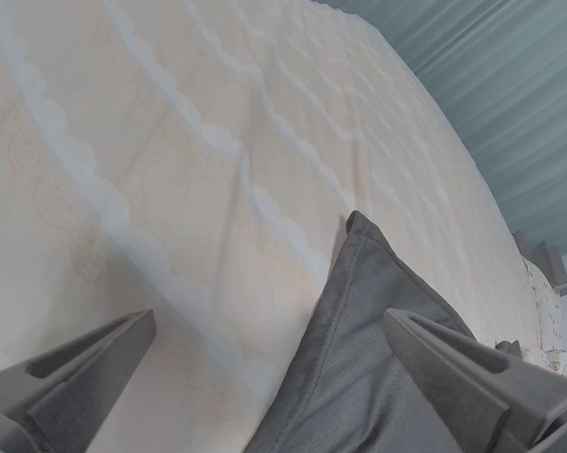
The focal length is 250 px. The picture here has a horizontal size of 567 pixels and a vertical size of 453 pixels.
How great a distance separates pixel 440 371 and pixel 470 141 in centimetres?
162.6

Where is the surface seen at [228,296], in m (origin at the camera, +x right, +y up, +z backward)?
(-0.026, -0.035, -0.119)

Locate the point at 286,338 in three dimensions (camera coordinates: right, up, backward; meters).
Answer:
(0.002, -0.060, -0.130)

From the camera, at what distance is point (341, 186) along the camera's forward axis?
0.695ft

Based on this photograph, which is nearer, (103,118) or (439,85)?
(103,118)

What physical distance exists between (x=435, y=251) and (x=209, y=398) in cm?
29.2

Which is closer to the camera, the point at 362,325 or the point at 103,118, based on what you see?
the point at 103,118

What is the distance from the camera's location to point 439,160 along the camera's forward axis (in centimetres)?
46.7

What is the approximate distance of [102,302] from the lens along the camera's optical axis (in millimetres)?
84

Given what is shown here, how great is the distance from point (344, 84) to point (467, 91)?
1.292 metres

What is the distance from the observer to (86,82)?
0.100 meters

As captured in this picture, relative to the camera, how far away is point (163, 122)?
12.7cm

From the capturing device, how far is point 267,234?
14.6cm

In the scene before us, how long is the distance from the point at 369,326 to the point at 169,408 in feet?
0.408

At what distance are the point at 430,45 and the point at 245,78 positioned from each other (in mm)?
1413

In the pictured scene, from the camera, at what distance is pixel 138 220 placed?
0.338 ft

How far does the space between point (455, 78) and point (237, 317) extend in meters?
1.556

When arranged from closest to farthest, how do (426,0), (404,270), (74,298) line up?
(74,298), (404,270), (426,0)

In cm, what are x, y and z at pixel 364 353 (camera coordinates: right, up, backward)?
(5.0, -7.9, -14.5)

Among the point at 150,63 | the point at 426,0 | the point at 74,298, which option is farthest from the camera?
the point at 426,0

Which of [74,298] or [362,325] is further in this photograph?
[362,325]

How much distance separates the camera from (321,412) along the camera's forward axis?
0.111m

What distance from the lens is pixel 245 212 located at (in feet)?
0.466
